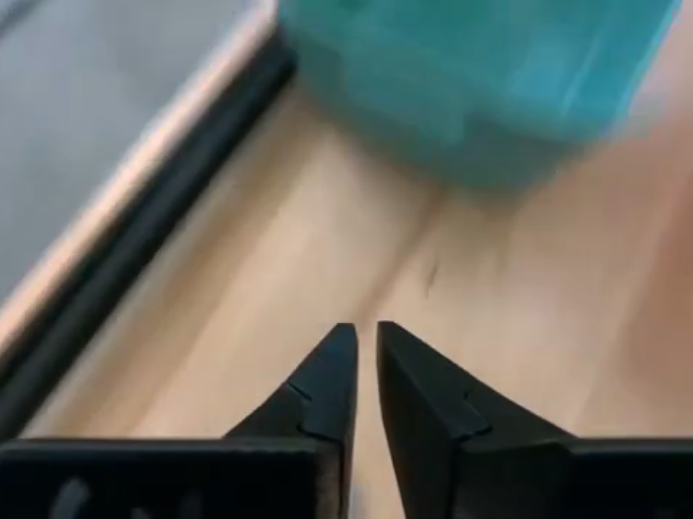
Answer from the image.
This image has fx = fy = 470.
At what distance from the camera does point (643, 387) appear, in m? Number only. 0.187
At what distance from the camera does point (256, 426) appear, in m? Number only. 0.059
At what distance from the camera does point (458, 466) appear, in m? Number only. 0.060
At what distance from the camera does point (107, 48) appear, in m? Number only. 1.242
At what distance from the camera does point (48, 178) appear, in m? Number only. 1.122
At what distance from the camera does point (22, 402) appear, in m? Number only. 0.180
